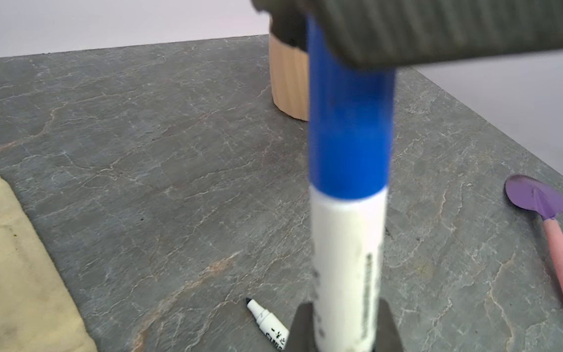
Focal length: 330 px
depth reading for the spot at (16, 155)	389 mm
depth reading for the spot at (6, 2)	475 mm
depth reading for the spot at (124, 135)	427 mm
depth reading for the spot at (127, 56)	542 mm
